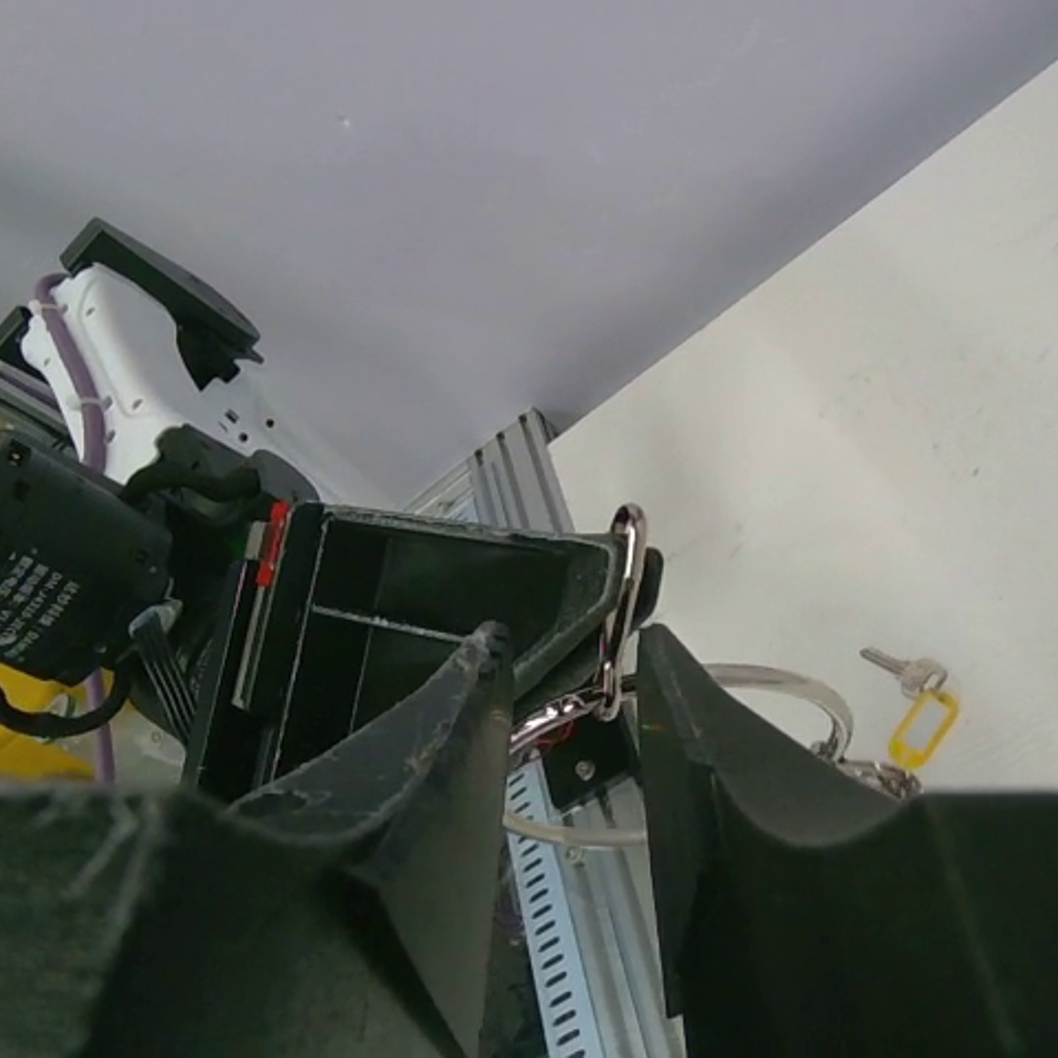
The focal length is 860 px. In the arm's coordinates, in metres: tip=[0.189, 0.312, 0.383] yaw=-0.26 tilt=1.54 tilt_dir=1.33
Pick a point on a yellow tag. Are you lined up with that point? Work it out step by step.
Yellow tag: pixel (904, 754)
Going straight down, the gripper lands at: (1046, 971)
Gap right in the image ≈ -0.040 m
Gap up in the image ≈ 0.114 m
Image right, in the arm's axes = (cos(yaw), sin(yaw)) = (cos(-0.26), sin(-0.26)) = (0.966, -0.257)
Image up, in the arm's axes = (-sin(yaw), cos(yaw)) = (0.257, 0.966)
Move = gap right * image right + gap up * image up = -0.040 * (0.966, -0.257) + 0.114 * (0.257, 0.966) = (-0.009, 0.120) m
New position = tip + move = (0.189, 0.312) + (-0.009, 0.120) = (0.180, 0.432) m
Distance to move = sqrt((-0.009)^2 + 0.120^2) = 0.120 m
Lined up (within 0.02 m)? 0.120 >= 0.02, so no
